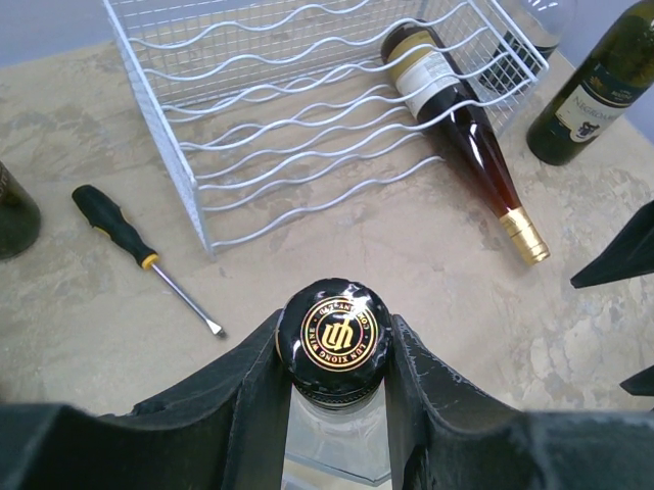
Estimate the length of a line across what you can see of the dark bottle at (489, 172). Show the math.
Real size ~ 32.1 cm
Edge pixels: (394, 29), (546, 256)
Size in the image = sqrt((546 - 394)**2 + (256 - 29)**2) = 273 px
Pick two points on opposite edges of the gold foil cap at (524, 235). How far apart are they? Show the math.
Real size ~ 6.2 cm
Edge pixels: (510, 212), (540, 261)
Size in the image = sqrt((540 - 510)**2 + (261 - 212)**2) = 57 px
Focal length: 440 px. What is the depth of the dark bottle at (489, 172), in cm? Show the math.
Depth = focal length * real size / size in the image = 440 * 32.1 / 273 = 51.7 cm
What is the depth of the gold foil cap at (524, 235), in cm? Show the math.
Depth = focal length * real size / size in the image = 440 * 6.2 / 57 = 47.9 cm
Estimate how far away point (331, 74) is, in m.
0.56
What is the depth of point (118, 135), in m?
0.48
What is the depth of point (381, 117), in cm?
55.1
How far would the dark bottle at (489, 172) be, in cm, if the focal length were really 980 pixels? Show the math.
Depth = focal length * real size / size in the image = 980 * 32.1 / 273 = 115.2 cm
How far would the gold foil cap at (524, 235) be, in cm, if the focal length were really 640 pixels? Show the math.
Depth = focal length * real size / size in the image = 640 * 6.2 / 57 = 69.6 cm
